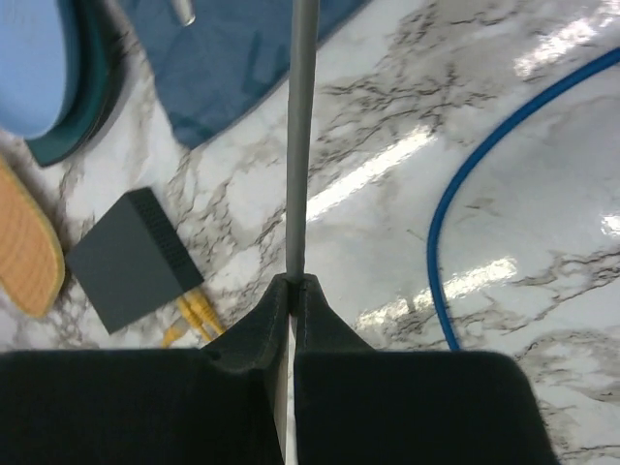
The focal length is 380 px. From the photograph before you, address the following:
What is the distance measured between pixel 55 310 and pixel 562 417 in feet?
1.922

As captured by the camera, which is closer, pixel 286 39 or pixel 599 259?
pixel 599 259

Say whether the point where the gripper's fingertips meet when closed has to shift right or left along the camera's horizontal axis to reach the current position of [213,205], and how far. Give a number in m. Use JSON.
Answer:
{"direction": "left", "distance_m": 0.074}

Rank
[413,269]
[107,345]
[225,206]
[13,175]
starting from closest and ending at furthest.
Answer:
[413,269] < [225,206] < [13,175] < [107,345]

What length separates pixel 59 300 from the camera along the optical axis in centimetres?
50.4

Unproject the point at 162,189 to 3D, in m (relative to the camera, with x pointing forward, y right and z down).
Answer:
(0.332, -0.132, -0.040)

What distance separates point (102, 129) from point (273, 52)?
210mm

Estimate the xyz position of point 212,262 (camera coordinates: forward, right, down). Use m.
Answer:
(0.329, -0.087, 0.024)

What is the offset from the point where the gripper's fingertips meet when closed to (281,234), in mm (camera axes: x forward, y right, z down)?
(134, -17, -19)

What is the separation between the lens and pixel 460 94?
7.71 inches

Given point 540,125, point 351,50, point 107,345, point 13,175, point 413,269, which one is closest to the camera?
point 540,125

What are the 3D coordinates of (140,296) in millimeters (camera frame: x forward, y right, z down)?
(356, -162, 59)

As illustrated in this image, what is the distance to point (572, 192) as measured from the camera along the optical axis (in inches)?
7.29

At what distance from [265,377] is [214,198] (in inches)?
10.34

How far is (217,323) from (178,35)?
0.232 meters

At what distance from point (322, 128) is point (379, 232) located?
7.5 cm

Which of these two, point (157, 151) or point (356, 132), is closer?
point (356, 132)

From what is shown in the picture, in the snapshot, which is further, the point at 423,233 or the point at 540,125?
the point at 423,233

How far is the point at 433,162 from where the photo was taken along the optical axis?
213mm

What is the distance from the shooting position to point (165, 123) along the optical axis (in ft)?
1.005

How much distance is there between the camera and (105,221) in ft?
1.139

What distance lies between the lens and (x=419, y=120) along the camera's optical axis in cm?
21.0

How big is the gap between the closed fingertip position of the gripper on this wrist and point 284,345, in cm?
6.2

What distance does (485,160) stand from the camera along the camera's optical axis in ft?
0.654

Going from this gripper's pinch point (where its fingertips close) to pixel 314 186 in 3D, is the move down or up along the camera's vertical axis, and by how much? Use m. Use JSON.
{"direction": "up", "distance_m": 0.052}

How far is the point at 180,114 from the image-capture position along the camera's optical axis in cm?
26.9

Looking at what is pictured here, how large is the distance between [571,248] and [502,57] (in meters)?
0.102
